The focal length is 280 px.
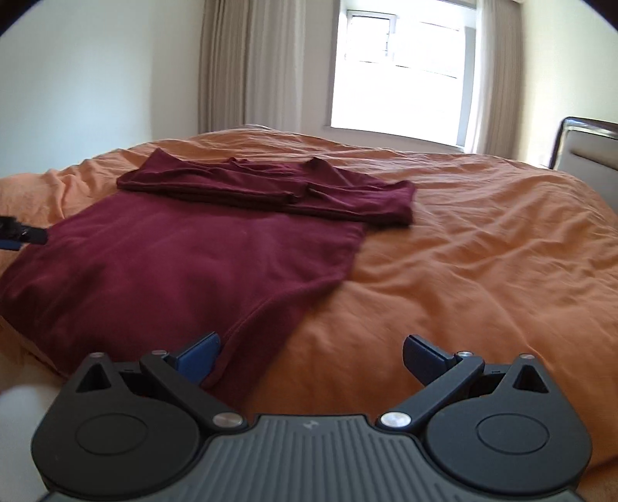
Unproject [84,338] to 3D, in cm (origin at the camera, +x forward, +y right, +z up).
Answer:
(13.3, -14.2, -4.5)

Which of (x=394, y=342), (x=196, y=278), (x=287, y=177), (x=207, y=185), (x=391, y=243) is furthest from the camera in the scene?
(x=287, y=177)

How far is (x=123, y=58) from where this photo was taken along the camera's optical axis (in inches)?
52.52

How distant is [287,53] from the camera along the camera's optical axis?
2.15 m

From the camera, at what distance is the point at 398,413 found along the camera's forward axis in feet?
0.20

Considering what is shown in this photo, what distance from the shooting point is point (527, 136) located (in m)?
1.78

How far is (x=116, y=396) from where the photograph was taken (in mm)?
56

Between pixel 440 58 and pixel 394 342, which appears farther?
pixel 440 58

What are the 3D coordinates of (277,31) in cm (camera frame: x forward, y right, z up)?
(204.4, -33.5, 225.7)

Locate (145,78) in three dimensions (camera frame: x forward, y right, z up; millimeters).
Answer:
(1666, -1354, 1530)

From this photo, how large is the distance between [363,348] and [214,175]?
1.275 ft

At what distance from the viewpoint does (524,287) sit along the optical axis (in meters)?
0.22

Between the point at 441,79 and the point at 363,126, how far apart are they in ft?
3.51

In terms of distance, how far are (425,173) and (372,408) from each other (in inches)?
23.51

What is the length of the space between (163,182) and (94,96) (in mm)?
1834

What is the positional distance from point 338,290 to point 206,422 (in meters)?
0.15

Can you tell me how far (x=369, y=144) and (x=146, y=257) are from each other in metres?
2.73

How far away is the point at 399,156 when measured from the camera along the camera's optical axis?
765mm

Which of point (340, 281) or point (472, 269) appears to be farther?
point (472, 269)

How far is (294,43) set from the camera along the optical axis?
81.82 inches

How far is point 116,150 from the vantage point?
616mm

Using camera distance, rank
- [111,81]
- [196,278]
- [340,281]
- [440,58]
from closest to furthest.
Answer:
[196,278]
[340,281]
[111,81]
[440,58]

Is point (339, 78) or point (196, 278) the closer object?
point (196, 278)
